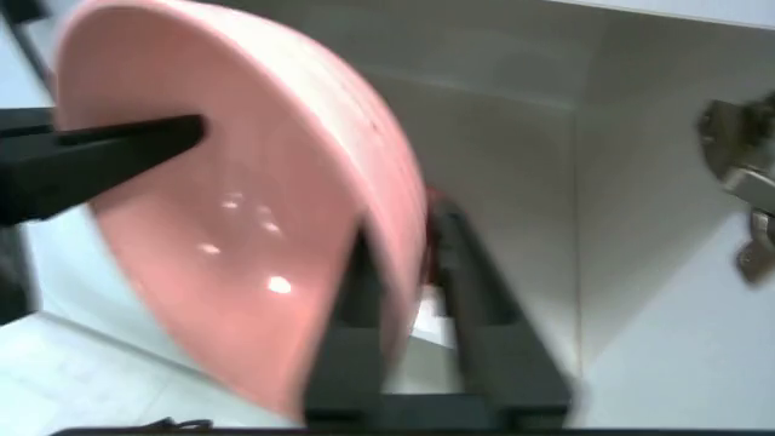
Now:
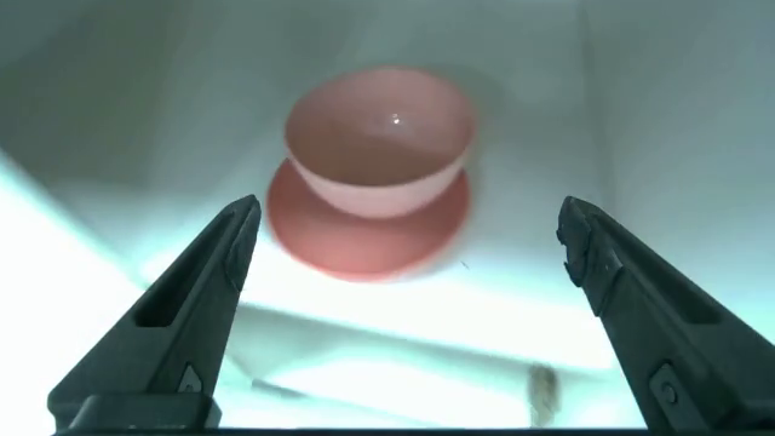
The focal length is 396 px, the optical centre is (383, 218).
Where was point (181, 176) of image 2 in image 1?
hidden
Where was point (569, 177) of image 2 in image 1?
[541, 238]
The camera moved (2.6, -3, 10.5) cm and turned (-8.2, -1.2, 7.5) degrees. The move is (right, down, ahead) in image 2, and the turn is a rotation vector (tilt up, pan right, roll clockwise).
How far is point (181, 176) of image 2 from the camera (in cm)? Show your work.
Same point in image 1: hidden, so can't triangulate
Depth by eye ≈ 38.1 cm
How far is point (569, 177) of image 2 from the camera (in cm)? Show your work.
Same point in image 1: (541, 238)
Lens distortion: small
Corrected for the turn = (541, 238) rotated by (8.2, 1.2, -7.5) degrees = (549, 160)
Shift in x = 549 - 569 = -20 px
Pixels from centre = 549 - 383 = 166 px
Depth = (focal length × move right - pixels from centre × move ahead) / shift = (396 × 2.6 - 166 × 10.5) / (-20) = (1029.6 - 1743) / (-20) = -713.4 / (-20) = 35.7 cm
